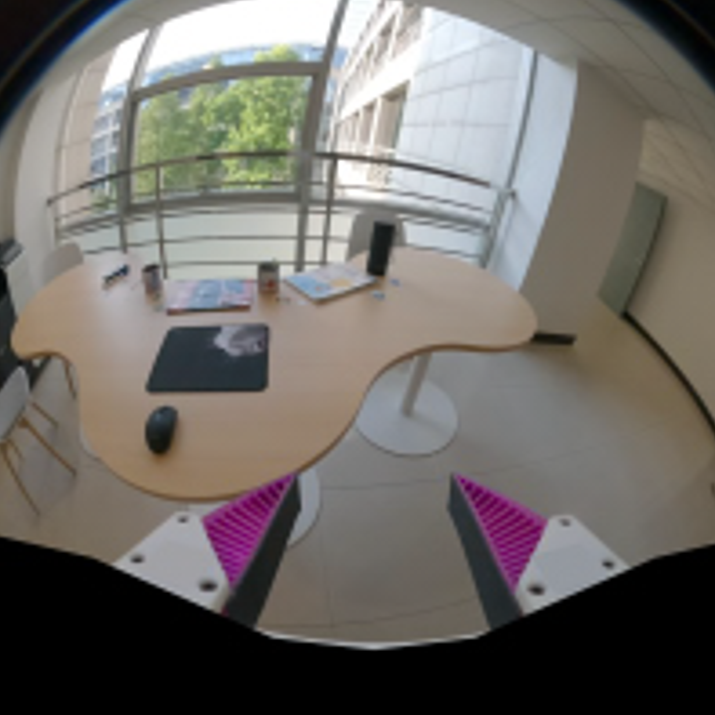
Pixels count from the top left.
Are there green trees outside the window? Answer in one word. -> Yes
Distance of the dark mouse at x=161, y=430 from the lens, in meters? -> 0.50
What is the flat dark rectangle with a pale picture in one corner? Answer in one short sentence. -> It is a mouse pad.
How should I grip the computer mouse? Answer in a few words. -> Gently, by its sides.
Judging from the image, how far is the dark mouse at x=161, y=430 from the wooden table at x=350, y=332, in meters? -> 0.55
